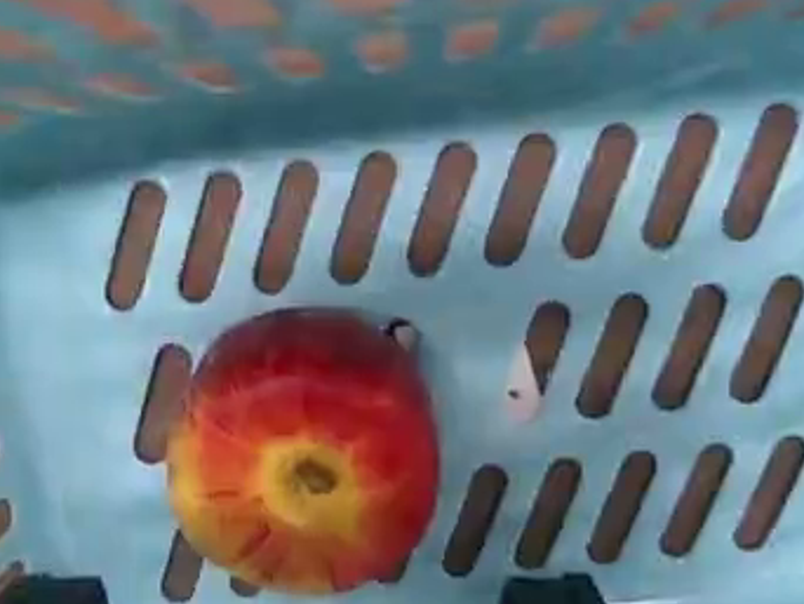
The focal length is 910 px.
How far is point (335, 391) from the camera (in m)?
0.205
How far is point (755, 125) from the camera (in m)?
0.244
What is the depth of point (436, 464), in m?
0.221
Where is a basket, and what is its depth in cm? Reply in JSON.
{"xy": [661, 74], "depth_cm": 24.2}
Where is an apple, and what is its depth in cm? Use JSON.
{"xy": [302, 438], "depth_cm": 20.4}
